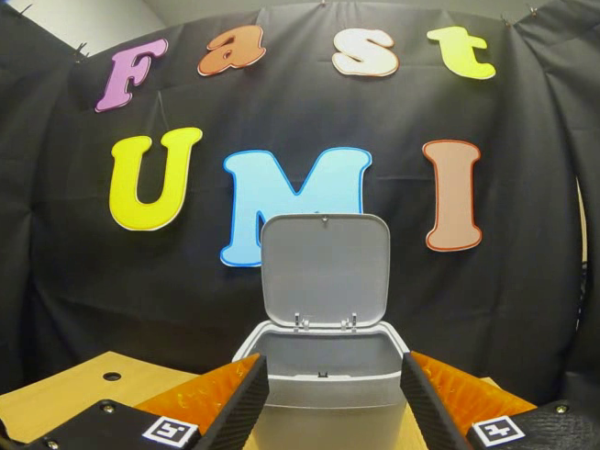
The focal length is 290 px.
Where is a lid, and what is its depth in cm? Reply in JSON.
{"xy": [326, 248], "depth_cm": 42.1}
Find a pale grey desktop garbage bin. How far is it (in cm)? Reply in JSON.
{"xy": [329, 420], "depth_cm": 23.9}
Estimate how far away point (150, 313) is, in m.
0.649
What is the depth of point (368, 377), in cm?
23.7
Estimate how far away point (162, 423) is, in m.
0.061
